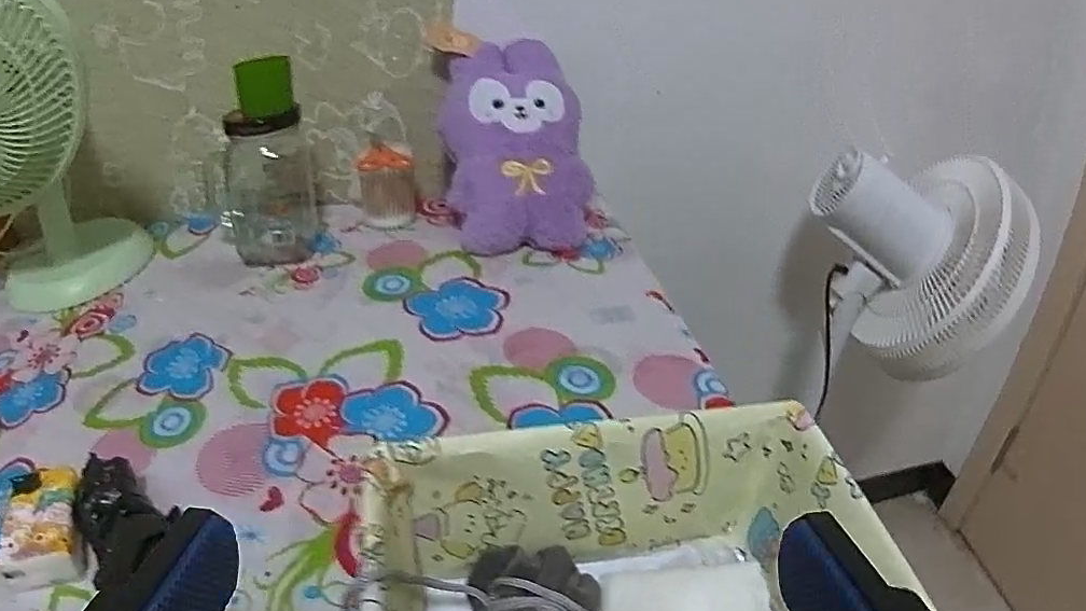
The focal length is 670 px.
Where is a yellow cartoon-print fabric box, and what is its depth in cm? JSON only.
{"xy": [610, 487], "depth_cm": 28.1}
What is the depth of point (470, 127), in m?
0.597
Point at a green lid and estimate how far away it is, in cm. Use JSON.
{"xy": [263, 79], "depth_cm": 50.6}
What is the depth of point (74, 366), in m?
0.454
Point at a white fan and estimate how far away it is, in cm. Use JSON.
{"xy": [945, 249], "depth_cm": 61.8}
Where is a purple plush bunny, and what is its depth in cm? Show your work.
Pixel: (509, 113)
Endpoints: (452, 155), (577, 139)
Span in the image = √((577 − 452)² + (155 − 139)²) = 126 px
Physical span ≈ 11.9 cm
Distance = focal length × physical span ÷ span in the image = 670 × 11.9 ÷ 126 = 63.3 cm
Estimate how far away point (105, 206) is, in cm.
66.2
